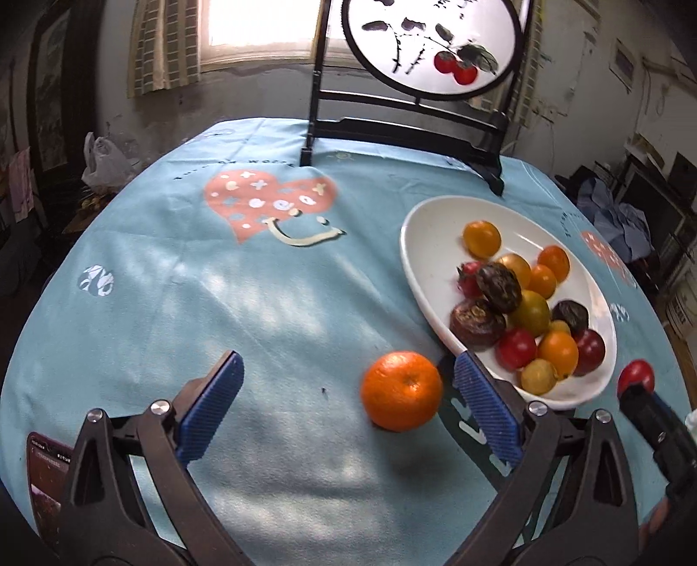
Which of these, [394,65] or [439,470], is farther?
[394,65]

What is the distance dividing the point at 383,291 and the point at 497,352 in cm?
10.2

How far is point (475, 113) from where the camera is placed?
0.882m

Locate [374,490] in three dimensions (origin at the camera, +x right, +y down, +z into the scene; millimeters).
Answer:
(14, 117, 111)

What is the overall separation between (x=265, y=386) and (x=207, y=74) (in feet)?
3.851

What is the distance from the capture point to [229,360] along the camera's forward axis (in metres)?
0.102

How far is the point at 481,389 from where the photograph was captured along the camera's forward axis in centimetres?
8.7

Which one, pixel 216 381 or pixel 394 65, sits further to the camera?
pixel 394 65

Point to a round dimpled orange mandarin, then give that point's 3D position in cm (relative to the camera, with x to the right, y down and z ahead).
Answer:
[400,390], at (2.6, 5.8, 12.5)

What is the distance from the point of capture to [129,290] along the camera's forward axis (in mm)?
168

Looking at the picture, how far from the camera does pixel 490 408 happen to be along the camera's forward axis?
78 mm

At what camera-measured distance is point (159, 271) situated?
188mm

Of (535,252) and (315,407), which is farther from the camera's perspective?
(535,252)

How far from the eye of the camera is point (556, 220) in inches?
14.73

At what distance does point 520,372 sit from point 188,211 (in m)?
0.338

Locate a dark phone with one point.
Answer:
(46, 475)

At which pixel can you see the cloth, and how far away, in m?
(262, 305), 0.187 m

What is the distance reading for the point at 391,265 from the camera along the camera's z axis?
235 mm

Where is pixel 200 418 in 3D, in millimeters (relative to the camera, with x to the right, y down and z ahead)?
(-49, 48, 70)

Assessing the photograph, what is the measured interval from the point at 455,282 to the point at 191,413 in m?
0.219

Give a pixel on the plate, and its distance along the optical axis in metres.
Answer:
[429,261], 0.235 metres
